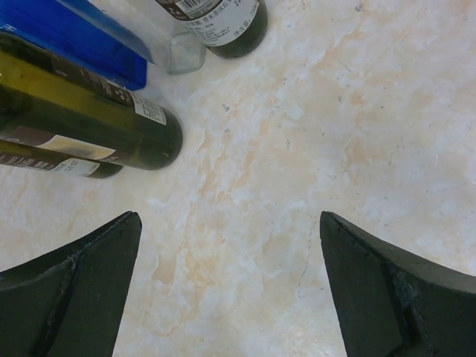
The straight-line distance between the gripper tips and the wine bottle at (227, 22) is 0.20 m.
